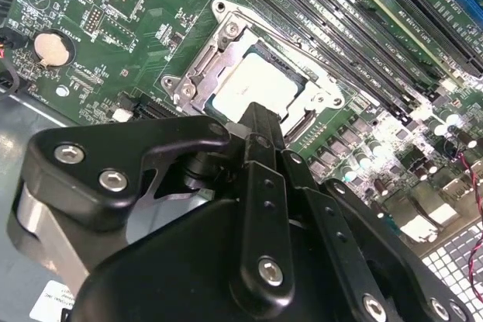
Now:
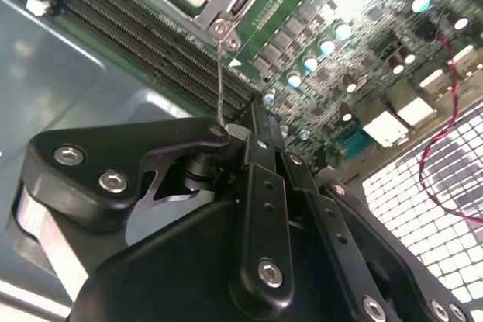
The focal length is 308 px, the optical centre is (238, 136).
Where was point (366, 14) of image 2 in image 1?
[394, 135]
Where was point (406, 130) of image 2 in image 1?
[435, 228]
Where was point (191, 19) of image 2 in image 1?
hidden
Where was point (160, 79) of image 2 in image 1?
hidden
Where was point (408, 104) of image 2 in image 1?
[437, 207]
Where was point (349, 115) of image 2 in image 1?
[381, 214]
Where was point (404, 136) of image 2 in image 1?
[434, 233]
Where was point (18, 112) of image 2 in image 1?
hidden
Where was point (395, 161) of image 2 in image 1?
[429, 256]
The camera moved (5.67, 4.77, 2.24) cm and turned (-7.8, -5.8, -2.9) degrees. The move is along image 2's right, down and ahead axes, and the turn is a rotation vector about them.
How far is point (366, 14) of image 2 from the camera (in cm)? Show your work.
Match in image 1: (394, 135)
Lens distortion: small
Without the rotation = (394, 135) rotated by (7.8, 5.8, 2.9) degrees = (438, 101)
Shift in y = 101 - 14 = 87 px
Pixels from centre = 101 - 136 = -35 px
Depth = (focal length × move down - pixels from centre × move ahead) / shift = (308 × 4.77 - (-35) × 2.24) / 87 = (1469.16 - (-78.4)) / 87 = 1547.56 / 87 = 17.8 cm
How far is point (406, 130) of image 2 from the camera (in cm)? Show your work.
Match in image 1: (435, 228)
Lens distortion: small
Without the rotation = (435, 228) rotated by (7.8, 5.8, 2.9) degrees = (470, 200)
Shift in y = 200 - 130 = 70 px
Pixels from centre = 200 - 136 = 64 px
Depth = (focal length × move down - pixels from centre × move ahead) / shift = (308 × 4.77 - 64 × 2.24) / 70 = (1469.16 - 143.36) / 70 = 1325.8 / 70 = 18.9 cm
